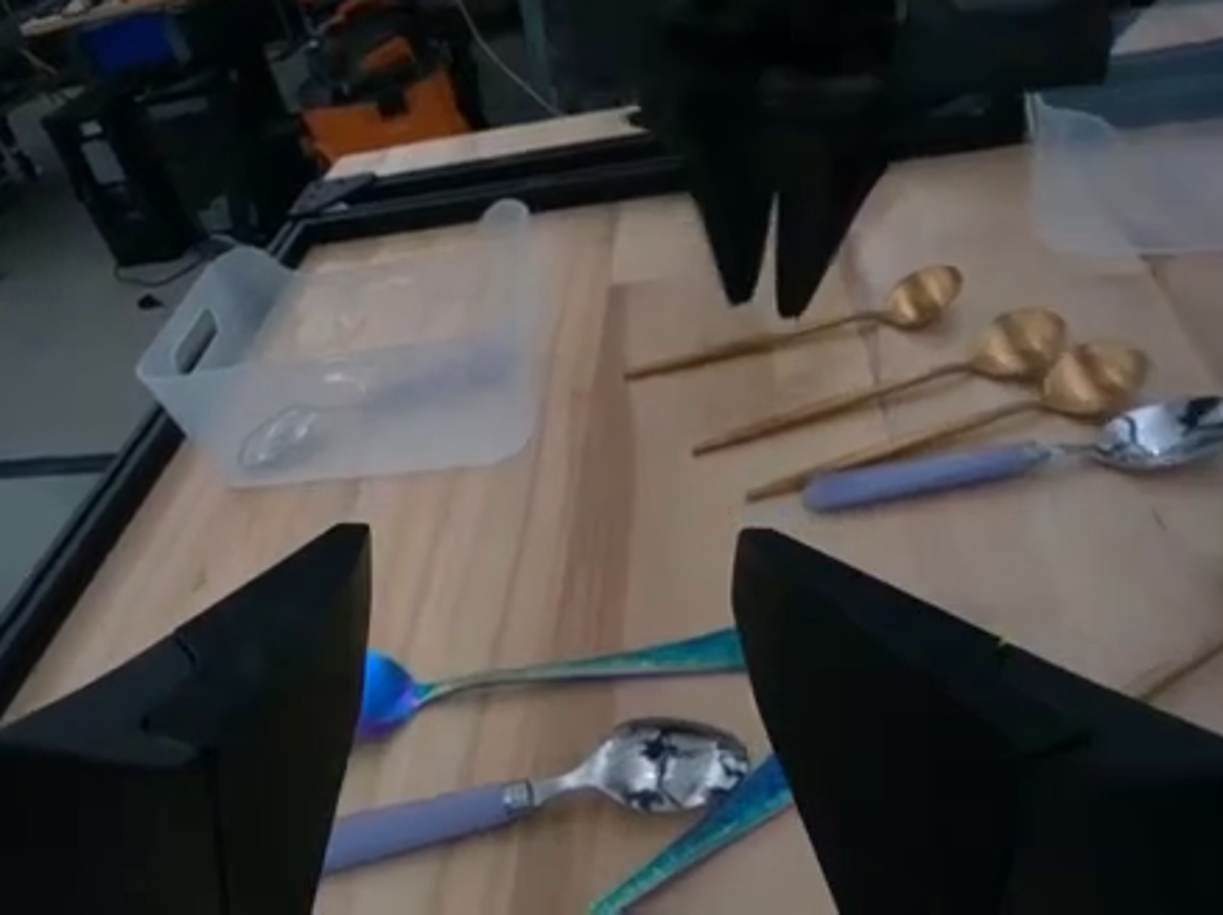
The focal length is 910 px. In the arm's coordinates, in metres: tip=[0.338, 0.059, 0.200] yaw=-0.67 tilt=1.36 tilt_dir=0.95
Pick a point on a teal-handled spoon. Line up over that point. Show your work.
Teal-handled spoon: pixel (709, 653)
Where the gripper would land: below the picture
Error right in the picture ≈ 0.027 m
Error up in the picture ≈ 0.155 m
Picture right, in the arm's axes = (cos(yaw), sin(yaw)) = (cos(-0.67), sin(-0.67)) = (0.784, -0.621)
Picture up, in the arm's axes = (-sin(yaw), cos(yaw)) = (0.621, 0.784)
Move = error right × picture right + error up × picture up = 0.027 × (0.784, -0.621) + 0.155 × (0.621, 0.784) = (0.117, 0.105) m
Target = tip + move = (0.338, 0.059) + (0.117, 0.105) = (0.455, 0.164) m
Length of the move = √(0.117² + 0.105²) = 0.157 m
Lined up to begin with (within 0.02 m)? 0.157 ≥ 0.02, so no
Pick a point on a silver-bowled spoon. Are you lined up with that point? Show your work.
Silver-bowled spoon: pixel (1168, 435)
Where the gripper would land: below the picture
Error right in the picture ≈ 0.219 m
Error up in the picture ≈ 0.209 m
Picture right, in the arm's axes = (cos(yaw), sin(yaw)) = (cos(-0.67), sin(-0.67)) = (0.784, -0.621)
Picture up, in the arm's axes = (-sin(yaw), cos(yaw)) = (0.621, 0.784)
Move = error right × picture right + error up × picture up = 0.219 × (0.784, -0.621) + 0.209 × (0.621, 0.784) = (0.301, 0.028) m
Target = tip + move = (0.338, 0.059) + (0.301, 0.028) = (0.639, 0.087) m
Length of the move = √(0.301² + 0.028²) = 0.302 m
Lined up (within 0.02 m)? 0.302 ≥ 0.02, so no
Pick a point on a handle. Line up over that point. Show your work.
Handle: pixel (846, 491)
Where the gripper would land: below the picture
Error right in the picture ≈ 0.099 m
Error up in the picture ≈ 0.221 m
Picture right, in the arm's axes = (cos(yaw), sin(yaw)) = (cos(-0.67), sin(-0.67)) = (0.784, -0.621)
Picture up, in the arm's axes = (-sin(yaw), cos(yaw)) = (0.621, 0.784)
Move = error right × picture right + error up × picture up = 0.099 × (0.784, -0.621) + 0.221 × (0.621, 0.784) = (0.215, 0.112) m
Target = tip + move = (0.338, 0.059) + (0.215, 0.112) = (0.553, 0.171) m
Length of the move = √(0.215² + 0.112²) = 0.242 m
Lined up to begin with (within 0.02 m)? 0.242 ≥ 0.02, so no
